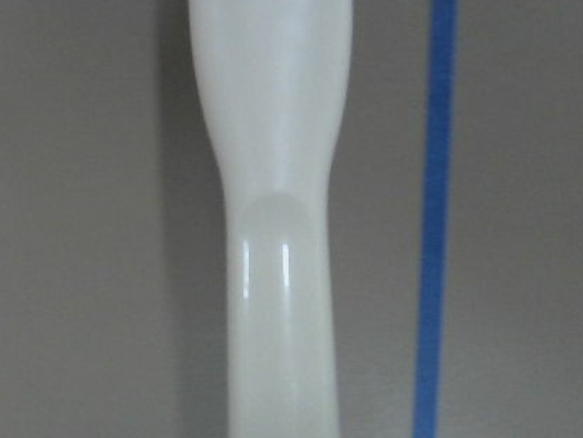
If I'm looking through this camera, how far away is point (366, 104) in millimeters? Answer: 268 mm
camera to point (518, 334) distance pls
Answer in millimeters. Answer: 289 mm
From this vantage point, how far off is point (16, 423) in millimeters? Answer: 292 mm
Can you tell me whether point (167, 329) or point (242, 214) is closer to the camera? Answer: point (242, 214)
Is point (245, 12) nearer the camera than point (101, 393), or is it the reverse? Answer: point (245, 12)
